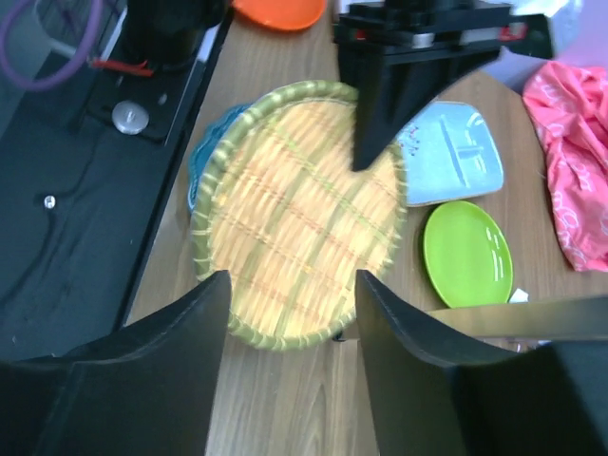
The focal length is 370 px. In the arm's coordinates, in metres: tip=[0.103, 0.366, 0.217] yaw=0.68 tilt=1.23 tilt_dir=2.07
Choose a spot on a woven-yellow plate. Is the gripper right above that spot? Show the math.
Woven-yellow plate: pixel (286, 218)
Spot straight below the gripper: (196, 318)
Offset right in the picture ~ 0.027 m
Offset up in the picture ~ 0.053 m
Picture right, in the arm's axes = (cos(yaw), sin(yaw)) = (cos(0.68), sin(0.68)) = (0.778, 0.629)
Picture up, in the arm's axes = (-sin(yaw), cos(yaw)) = (-0.629, 0.778)
Move = offset right * picture right + offset up * picture up = 0.027 * (0.778, 0.629) + 0.053 * (-0.629, 0.778) = (-0.012, 0.058) m
Goal = tip + move = (0.103, 0.366) + (-0.012, 0.058) = (0.091, 0.424) m
Length of the move = sqrt((-0.012)**2 + 0.058**2) = 0.059 m
Lined up (within 0.02 m)? 0.059 >= 0.02, so no
